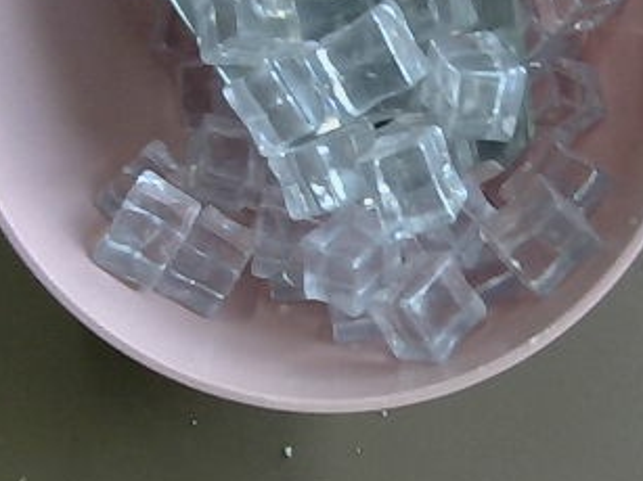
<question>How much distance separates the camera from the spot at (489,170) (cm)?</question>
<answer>26.9 cm</answer>
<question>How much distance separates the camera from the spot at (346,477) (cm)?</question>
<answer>35.2 cm</answer>
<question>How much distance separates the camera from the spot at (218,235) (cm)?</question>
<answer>29.6 cm</answer>
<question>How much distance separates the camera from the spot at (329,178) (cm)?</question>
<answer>26.5 cm</answer>
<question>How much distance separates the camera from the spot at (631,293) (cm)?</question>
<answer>34.0 cm</answer>
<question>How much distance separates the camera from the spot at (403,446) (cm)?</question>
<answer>35.0 cm</answer>
